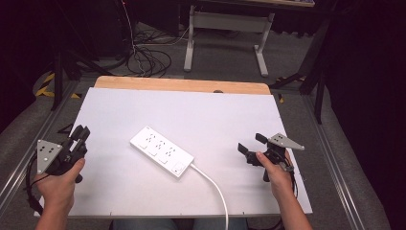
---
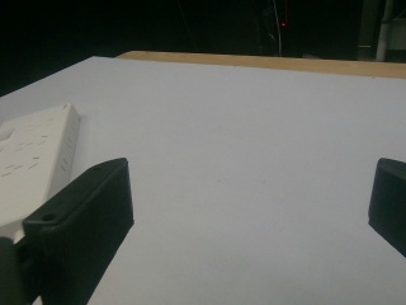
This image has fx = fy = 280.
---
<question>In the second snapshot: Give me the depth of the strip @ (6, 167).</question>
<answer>26.8cm or so.</answer>
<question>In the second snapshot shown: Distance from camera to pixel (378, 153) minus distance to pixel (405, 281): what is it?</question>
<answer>Just about 8.2cm.</answer>
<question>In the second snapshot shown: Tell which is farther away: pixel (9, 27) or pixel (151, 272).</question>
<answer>Pixel (9, 27) is the more distant one.</answer>
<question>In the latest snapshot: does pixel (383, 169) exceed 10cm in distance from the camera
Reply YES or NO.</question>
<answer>NO</answer>
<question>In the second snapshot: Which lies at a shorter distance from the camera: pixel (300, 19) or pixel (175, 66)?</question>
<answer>It's pixel (175, 66).</answer>
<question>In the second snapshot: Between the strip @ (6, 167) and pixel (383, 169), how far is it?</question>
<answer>Close to 30.4cm.</answer>
